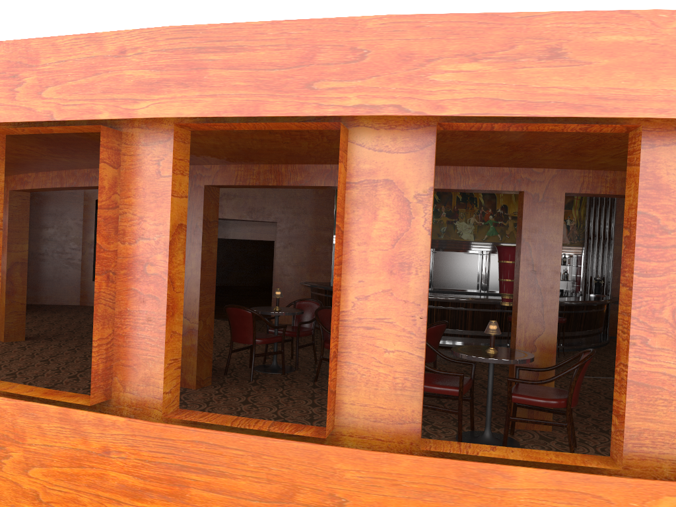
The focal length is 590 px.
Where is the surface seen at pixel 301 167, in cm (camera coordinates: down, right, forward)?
(-88, -34, 545)

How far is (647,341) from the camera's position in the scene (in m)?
2.58

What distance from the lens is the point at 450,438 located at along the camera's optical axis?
472 cm

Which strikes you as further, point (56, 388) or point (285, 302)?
point (285, 302)

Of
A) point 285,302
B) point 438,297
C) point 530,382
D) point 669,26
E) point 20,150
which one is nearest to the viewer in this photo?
point 669,26

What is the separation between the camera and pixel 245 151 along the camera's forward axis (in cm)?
485

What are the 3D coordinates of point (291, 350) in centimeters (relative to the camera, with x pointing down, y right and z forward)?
(117, -61, 765)

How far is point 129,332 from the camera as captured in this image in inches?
123

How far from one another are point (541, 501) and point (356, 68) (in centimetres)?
200

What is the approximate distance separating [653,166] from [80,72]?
2764 mm

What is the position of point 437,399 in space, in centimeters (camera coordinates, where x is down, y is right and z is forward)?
(140, 101, 597)

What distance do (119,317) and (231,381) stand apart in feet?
10.8

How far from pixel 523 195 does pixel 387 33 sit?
2918 mm

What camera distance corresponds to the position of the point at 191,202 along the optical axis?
19.3 ft

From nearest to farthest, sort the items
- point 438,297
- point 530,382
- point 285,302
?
point 530,382
point 438,297
point 285,302

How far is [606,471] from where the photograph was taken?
2.61 metres

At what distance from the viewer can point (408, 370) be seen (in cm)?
275

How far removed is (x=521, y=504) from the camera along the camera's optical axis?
246 cm

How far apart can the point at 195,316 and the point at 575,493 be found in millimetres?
4229

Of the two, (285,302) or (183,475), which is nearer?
(183,475)

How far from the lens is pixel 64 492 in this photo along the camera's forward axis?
3.00 meters

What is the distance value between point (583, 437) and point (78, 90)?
454 cm

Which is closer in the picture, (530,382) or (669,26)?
(669,26)
